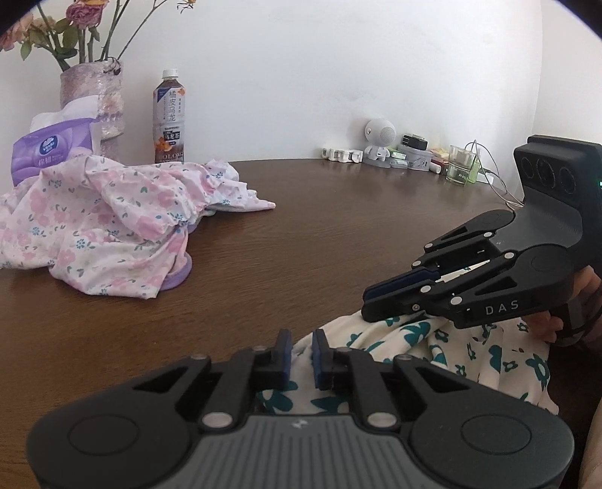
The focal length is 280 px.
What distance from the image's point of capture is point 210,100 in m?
0.495

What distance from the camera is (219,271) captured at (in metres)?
0.248

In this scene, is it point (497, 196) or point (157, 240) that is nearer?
point (157, 240)

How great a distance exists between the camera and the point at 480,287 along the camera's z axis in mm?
142

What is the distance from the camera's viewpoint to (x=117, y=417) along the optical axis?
0.165 ft

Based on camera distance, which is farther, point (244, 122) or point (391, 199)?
point (244, 122)

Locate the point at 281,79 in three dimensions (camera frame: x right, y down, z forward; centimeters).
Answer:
(-4.4, -44.6, 53.4)

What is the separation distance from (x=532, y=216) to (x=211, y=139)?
0.597 metres

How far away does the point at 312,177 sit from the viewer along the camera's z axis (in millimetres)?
526

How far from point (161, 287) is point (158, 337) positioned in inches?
2.15

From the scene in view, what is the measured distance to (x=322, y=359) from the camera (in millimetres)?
114

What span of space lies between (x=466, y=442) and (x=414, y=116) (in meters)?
0.944

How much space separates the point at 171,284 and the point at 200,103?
468mm

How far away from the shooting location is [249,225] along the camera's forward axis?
0.326 m

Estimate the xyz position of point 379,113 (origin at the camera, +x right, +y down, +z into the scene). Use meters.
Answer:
(0.226, -0.458, 0.690)

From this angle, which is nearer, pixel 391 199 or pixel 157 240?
pixel 157 240

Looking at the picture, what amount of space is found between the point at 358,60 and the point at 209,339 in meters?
0.752

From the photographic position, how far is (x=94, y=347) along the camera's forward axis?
0.156 meters

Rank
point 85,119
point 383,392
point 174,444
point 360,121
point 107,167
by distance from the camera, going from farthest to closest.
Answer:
point 360,121 → point 85,119 → point 107,167 → point 383,392 → point 174,444

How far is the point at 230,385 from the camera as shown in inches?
3.02

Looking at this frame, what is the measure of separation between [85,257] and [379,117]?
2.586 feet

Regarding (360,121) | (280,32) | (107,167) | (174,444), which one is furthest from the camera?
(360,121)

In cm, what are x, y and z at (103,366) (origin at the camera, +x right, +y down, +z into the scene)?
(-13.3, 6.4, 14.6)
